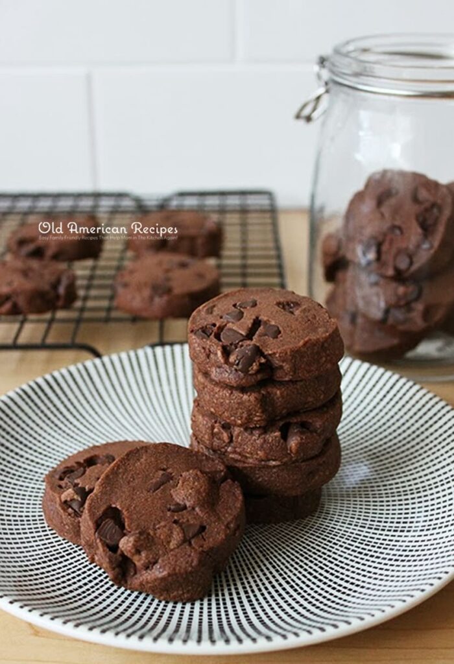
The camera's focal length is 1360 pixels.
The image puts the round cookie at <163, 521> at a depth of 512 mm.
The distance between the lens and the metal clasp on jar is 675 mm.
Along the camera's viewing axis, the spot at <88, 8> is 833 mm out.
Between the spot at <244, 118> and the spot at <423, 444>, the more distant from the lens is the spot at <244, 118>.
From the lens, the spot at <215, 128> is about 875 mm away.
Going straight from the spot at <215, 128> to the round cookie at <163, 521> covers 416 mm.
